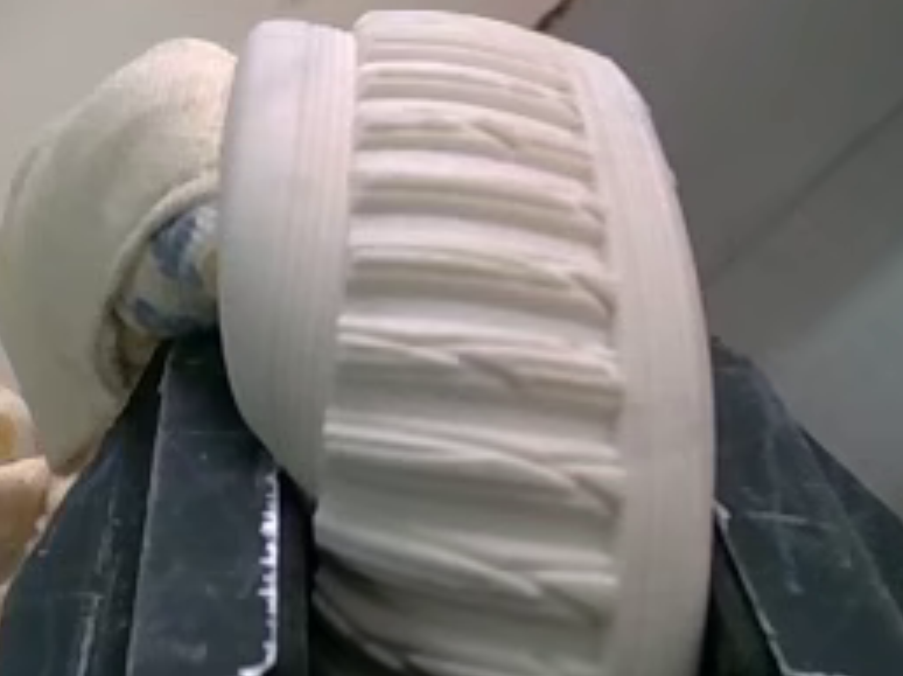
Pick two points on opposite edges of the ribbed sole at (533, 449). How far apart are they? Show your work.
Real size ≈ 2.0 cm
Endpoints: (290, 467), (712, 437)
Apparent size = √((712 − 290)² + (467 − 437)²) = 423 px
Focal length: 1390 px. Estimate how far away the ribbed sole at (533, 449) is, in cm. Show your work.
Depth = focal length × real size ÷ apparent size = 1390 × 2.0 ÷ 423 = 6.6 cm
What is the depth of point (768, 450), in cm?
7.1
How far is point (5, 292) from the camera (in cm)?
11.0
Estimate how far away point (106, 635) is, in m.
0.061
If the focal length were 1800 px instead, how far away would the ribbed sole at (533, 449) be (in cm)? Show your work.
Depth = focal length × real size ÷ apparent size = 1800 × 2.0 ÷ 423 = 8.5 cm
